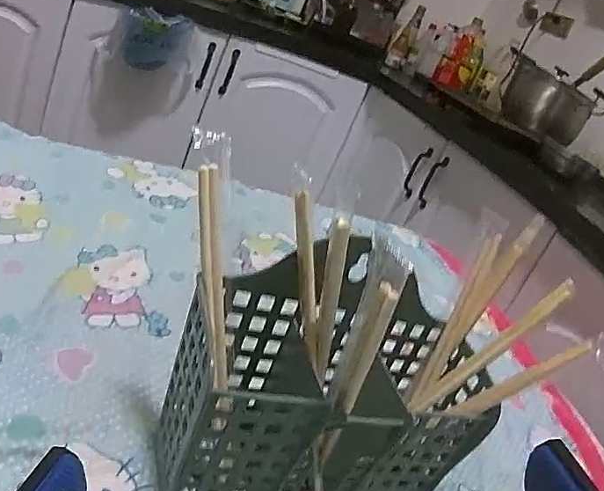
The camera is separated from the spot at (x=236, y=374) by 0.314 m.
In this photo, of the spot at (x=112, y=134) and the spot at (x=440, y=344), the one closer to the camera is the spot at (x=440, y=344).
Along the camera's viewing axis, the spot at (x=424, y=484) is 0.316 m out.
